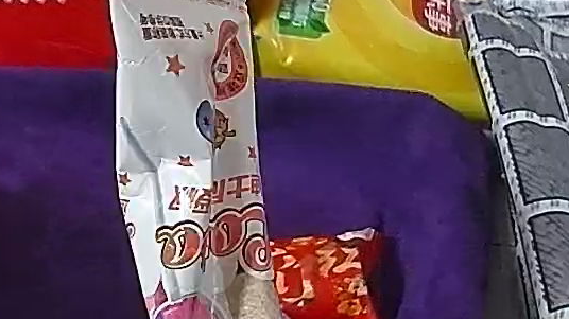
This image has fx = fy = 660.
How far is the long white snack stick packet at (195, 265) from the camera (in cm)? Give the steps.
Real size ≈ 2.1 cm
Endpoints: (138, 273), (269, 257)
Size in the image = sqrt((269 - 138)^2 + (273 - 257)^2) = 132 px
Depth = focal length * real size / size in the image = 660 * 2.1 / 132 = 10.5 cm
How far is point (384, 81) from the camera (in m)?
0.311
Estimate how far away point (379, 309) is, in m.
0.242
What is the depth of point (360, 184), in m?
0.292
